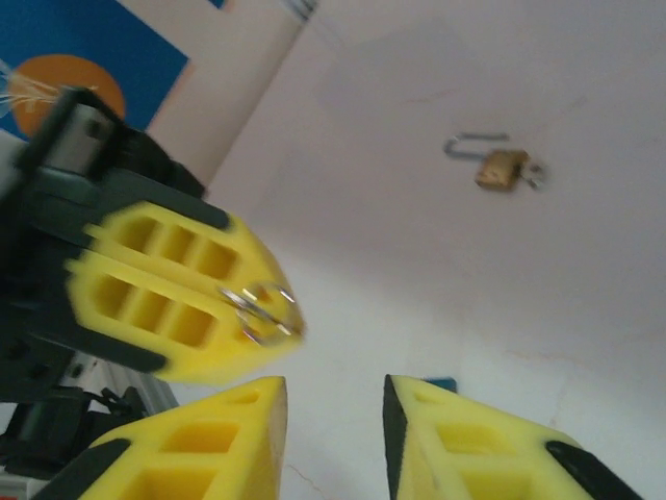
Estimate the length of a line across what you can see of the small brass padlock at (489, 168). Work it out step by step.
Actual size ~ 3.1 cm
Opposite edges: (476, 183), (506, 150)
Size in the image = sqrt((506 - 476)**2 + (183 - 150)**2) = 45 px
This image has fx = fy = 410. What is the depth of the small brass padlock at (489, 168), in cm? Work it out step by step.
Depth = focal length * actual size / size in the image = 410 * 3.1 / 45 = 28.2 cm
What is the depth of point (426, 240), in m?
0.32
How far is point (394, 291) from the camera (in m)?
0.32
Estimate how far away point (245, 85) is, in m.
0.79
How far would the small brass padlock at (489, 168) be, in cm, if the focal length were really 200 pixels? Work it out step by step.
Depth = focal length * actual size / size in the image = 200 * 3.1 / 45 = 13.8 cm
